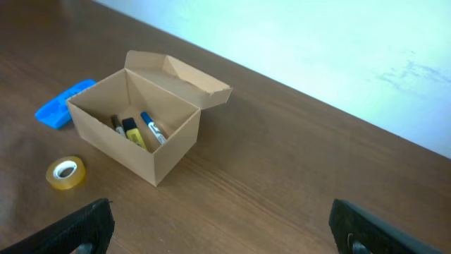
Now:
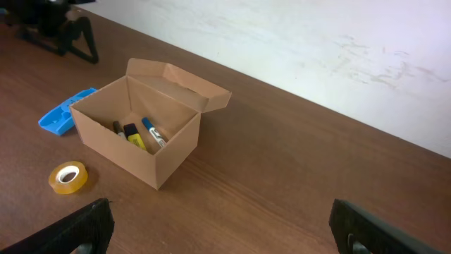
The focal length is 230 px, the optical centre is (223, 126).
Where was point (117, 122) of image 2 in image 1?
[115, 116]
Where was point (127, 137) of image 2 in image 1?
[126, 132]
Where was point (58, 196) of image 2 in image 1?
[56, 192]
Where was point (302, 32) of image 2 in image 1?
[307, 26]
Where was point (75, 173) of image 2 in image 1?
[72, 169]
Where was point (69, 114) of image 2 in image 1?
[66, 108]
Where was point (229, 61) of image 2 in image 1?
[230, 53]
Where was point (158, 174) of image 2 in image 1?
[156, 172]
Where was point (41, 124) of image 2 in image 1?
[37, 117]
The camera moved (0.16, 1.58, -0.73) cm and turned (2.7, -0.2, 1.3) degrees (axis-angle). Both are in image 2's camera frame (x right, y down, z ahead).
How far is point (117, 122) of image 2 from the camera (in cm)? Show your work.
Same point in image 1: (115, 116)
Lens distortion: small
Without the rotation = (115, 116) rotated by (-2.7, 0.2, -1.3) degrees = (116, 129)
Disparity in y = 129 - 122 = 7 px, too small to triangulate
Estimated depth ≈ 51.1 cm
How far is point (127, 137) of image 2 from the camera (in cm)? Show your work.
Same point in image 1: (126, 132)
Lens distortion: small
Without the rotation = (126, 132) rotated by (-2.7, 0.2, -1.3) degrees = (127, 145)
Disparity in y = 145 - 137 = 8 px, too small to triangulate
Estimated depth ≈ 48.5 cm
